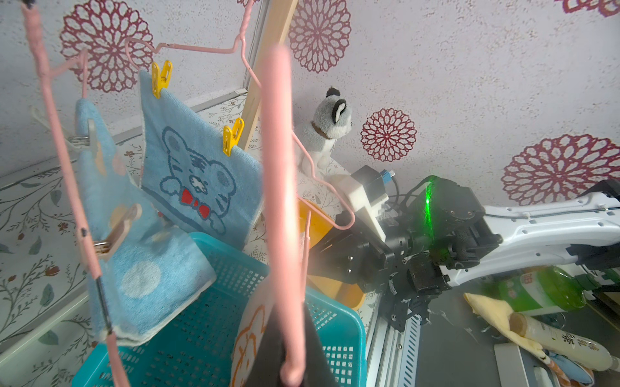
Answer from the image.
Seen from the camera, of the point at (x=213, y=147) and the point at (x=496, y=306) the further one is the point at (x=496, y=306).
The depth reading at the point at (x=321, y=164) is 26.7 inches.
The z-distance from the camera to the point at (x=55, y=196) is 15.7 inches.
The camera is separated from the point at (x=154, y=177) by 16.8 inches.
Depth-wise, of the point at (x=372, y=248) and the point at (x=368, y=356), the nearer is the point at (x=372, y=248).
